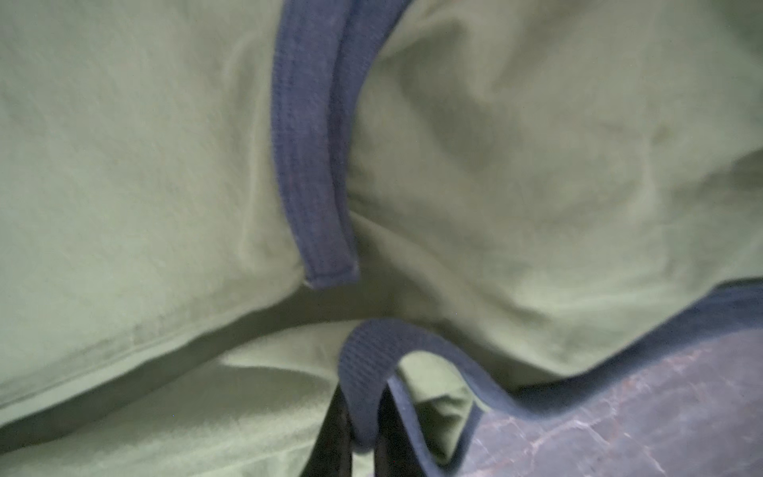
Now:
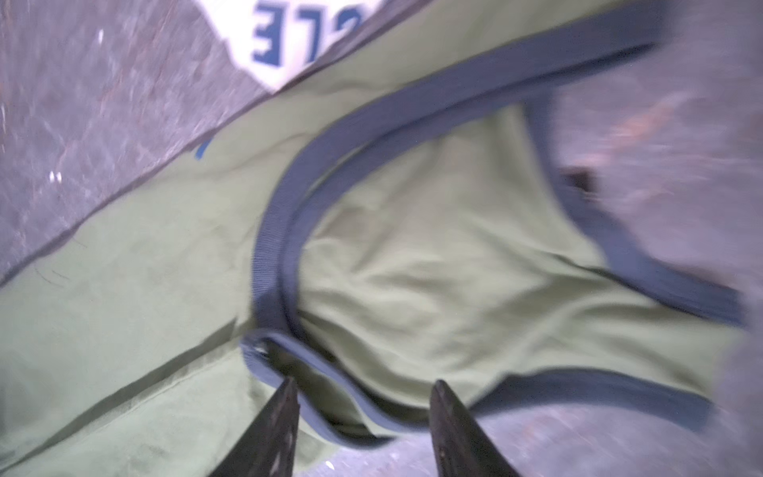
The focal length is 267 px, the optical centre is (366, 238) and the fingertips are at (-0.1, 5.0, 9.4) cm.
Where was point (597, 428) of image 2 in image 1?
[712, 371]
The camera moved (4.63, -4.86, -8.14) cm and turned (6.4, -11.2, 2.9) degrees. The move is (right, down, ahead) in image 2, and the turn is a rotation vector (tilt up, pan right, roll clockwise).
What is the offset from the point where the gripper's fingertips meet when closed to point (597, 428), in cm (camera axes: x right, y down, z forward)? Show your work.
Match in image 1: (712, 371)
Lens distortion: small
With the camera's turn undone = (712, 371) rotated by (-6.4, 11.2, -2.9) degrees = (958, 446)
Disparity in x = 958 − 597 = 361 px
Pixels from centre = 958 − 366 = 592 px
Depth = (focal length × move right − pixels from centre × move ahead) ÷ disparity = (267 × 4.63 − 592 × (-8.14)) ÷ 361 = (1236.21 − (-4818.88)) ÷ 361 = 6055.09 ÷ 361 = 16.8 cm
Right of the camera ≈ 14.6 cm
Down from the camera ≈ 11.2 cm
From the fingertips = (right, down, depth) − fingertips = (14.6, 11.2, 16.8) − (-0.1, 5.0, 9.4) = (14.7, 6.2, 7.4) cm
Between the fingers? no
